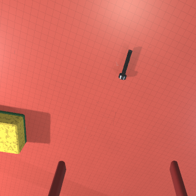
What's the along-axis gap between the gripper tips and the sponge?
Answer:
It's 169 mm.
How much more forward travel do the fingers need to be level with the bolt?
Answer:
Still 189 mm.
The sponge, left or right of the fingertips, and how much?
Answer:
Close to 187 mm to the left.
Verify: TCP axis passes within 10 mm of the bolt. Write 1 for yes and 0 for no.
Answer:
0
